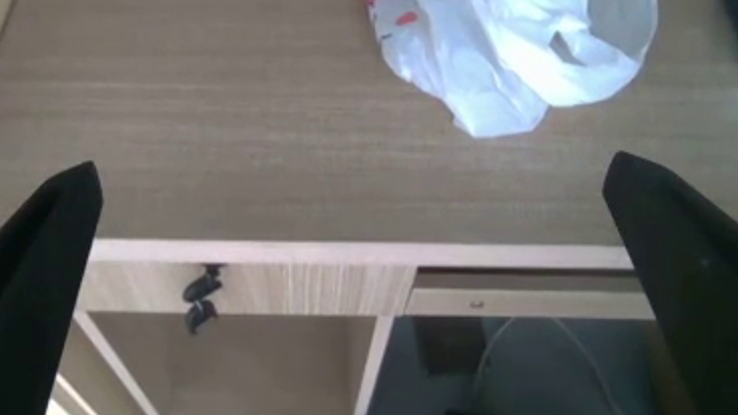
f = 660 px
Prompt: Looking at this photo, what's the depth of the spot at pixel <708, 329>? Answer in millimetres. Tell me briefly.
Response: Seen from the camera, the spot at pixel <708, 329> lies at a depth of 105mm.

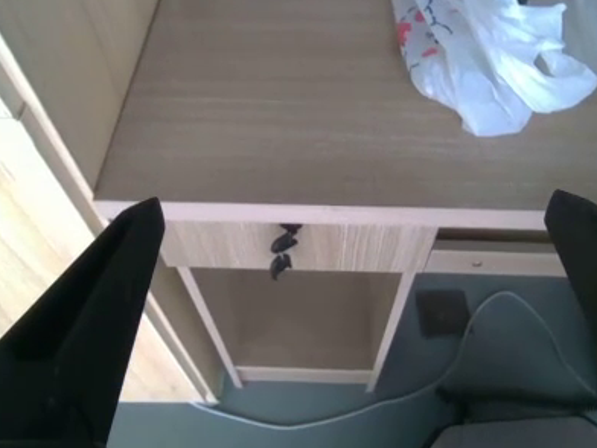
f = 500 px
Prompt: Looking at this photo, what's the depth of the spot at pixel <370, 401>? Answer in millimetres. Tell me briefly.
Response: Seen from the camera, the spot at pixel <370, 401> lies at a depth of 1008mm.

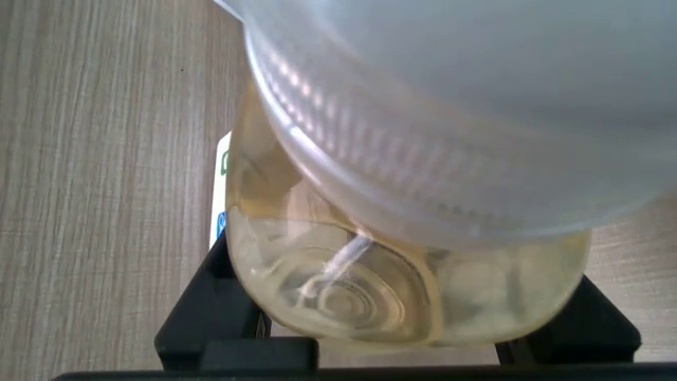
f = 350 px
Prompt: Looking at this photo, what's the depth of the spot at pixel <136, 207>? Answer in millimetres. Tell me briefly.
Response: Seen from the camera, the spot at pixel <136, 207> lies at a depth of 220mm.

